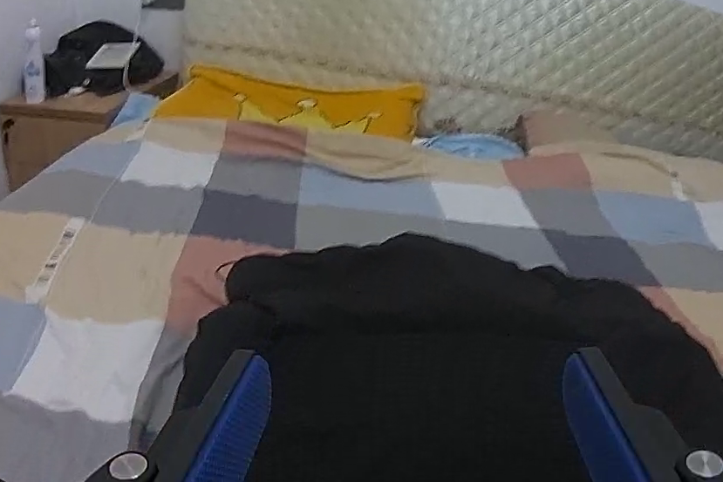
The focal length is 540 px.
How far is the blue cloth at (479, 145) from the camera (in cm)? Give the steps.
Actual size ≈ 24.1 cm
Opposite edges: (423, 143), (520, 148)
Size in pixels = √((520 - 423)² + (148 - 143)²) = 97 px
Distance = focal length · actual size / size in pixels = 540 · 24.1 / 97 = 134.2 cm
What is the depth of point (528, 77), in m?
1.362
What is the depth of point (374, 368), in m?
0.518
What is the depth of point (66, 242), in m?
0.672
